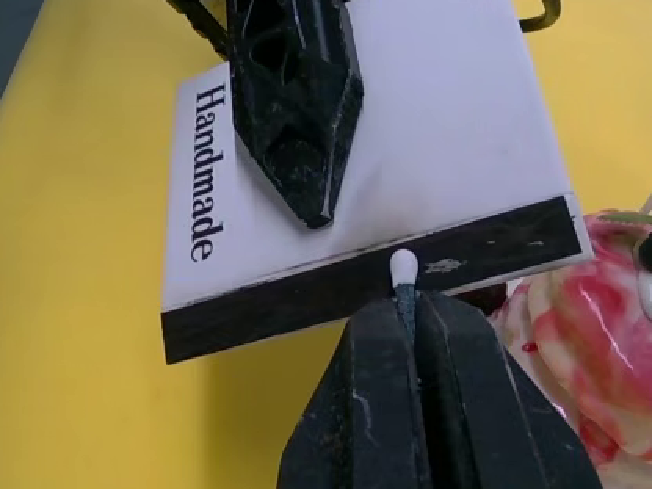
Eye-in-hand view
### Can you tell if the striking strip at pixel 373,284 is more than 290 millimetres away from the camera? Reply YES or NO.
NO

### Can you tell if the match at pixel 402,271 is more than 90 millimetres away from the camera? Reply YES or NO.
YES

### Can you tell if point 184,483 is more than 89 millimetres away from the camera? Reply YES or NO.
YES

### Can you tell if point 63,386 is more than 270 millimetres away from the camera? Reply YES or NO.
NO

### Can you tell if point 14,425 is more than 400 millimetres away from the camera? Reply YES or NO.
NO

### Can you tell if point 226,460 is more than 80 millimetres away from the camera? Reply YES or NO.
YES

